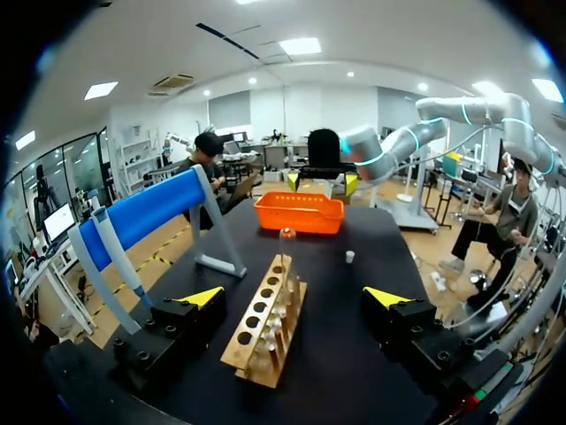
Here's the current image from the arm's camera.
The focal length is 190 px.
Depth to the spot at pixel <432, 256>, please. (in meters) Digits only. 1.53
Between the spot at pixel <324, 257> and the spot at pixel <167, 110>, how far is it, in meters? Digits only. 5.66
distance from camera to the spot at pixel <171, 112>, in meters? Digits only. 3.78
